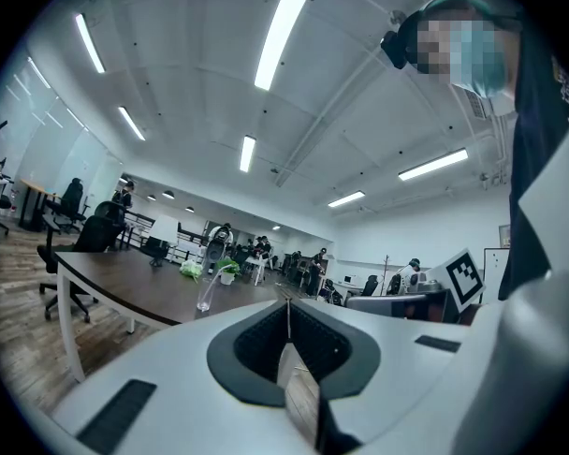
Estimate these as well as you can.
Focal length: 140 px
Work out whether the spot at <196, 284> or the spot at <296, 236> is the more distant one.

the spot at <296, 236>

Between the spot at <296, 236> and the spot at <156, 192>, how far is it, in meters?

6.14 meters

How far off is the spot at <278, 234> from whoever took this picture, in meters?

5.98 meters

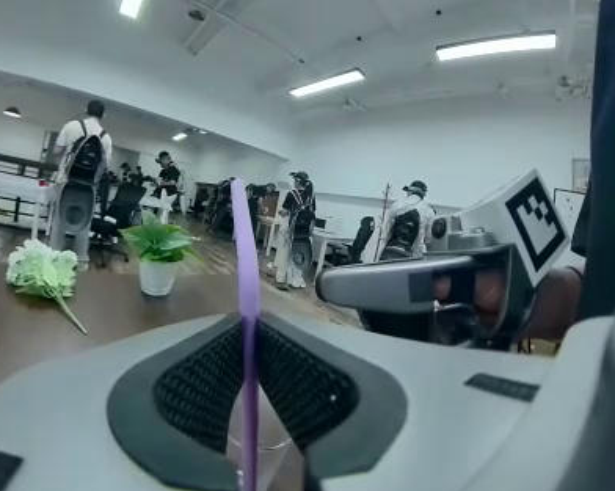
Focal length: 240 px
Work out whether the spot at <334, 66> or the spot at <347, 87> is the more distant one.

the spot at <347, 87>

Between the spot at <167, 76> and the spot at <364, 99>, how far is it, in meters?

3.32 meters

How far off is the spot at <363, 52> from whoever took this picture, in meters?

2.69 meters

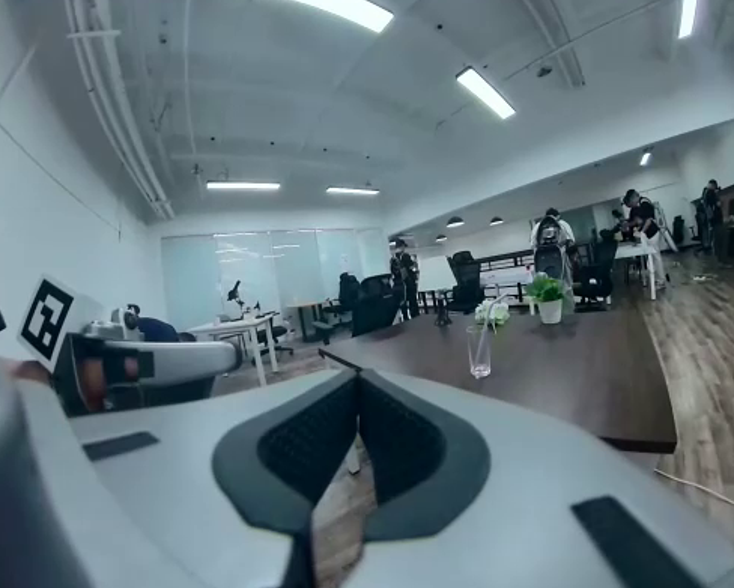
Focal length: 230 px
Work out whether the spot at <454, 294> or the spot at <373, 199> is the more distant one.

the spot at <373, 199>

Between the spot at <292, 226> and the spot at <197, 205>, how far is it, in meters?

2.10 meters

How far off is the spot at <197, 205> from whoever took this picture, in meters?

3.74 meters

